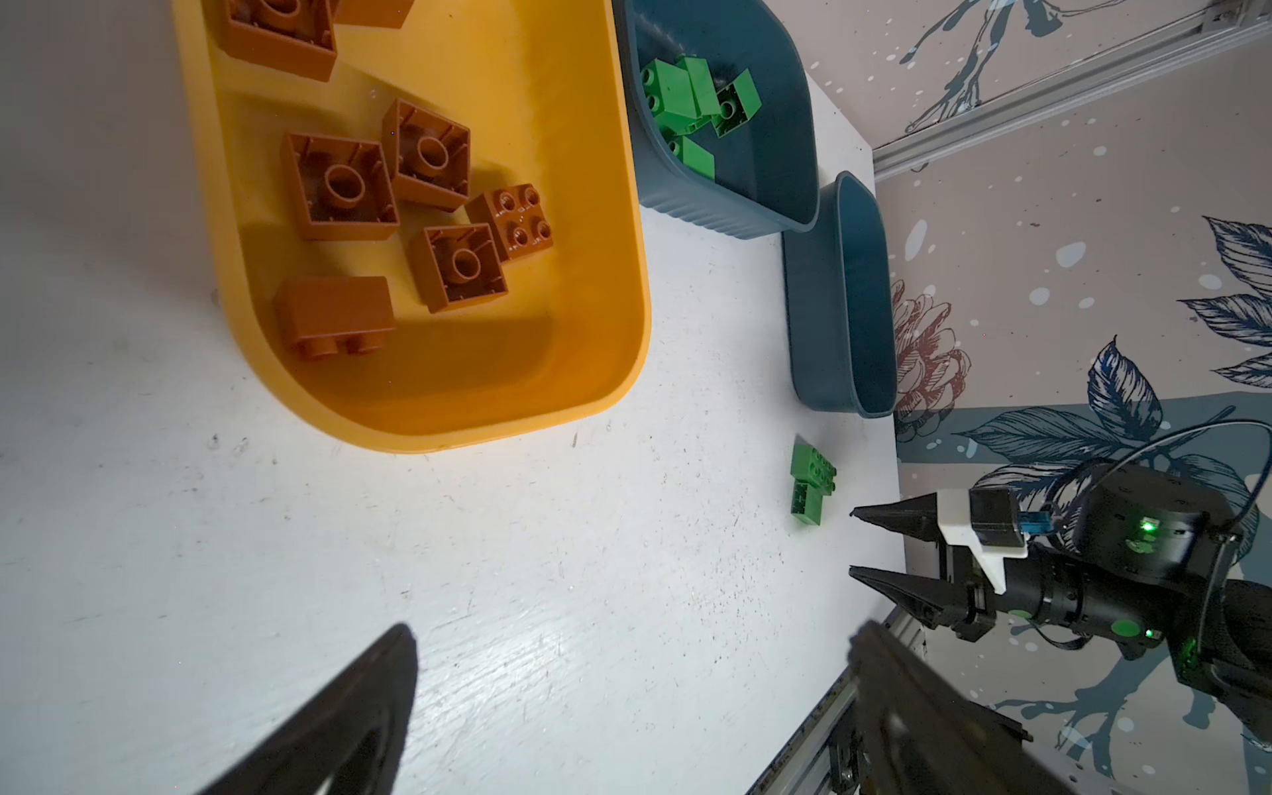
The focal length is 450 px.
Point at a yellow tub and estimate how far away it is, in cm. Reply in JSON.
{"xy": [514, 366], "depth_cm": 24.0}
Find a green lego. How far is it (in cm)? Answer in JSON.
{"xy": [739, 97], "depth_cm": 37.8}
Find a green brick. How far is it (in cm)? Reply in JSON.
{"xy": [695, 64], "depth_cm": 33.2}
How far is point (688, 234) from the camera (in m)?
0.369
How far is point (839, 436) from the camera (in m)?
0.574
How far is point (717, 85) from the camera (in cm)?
40.7
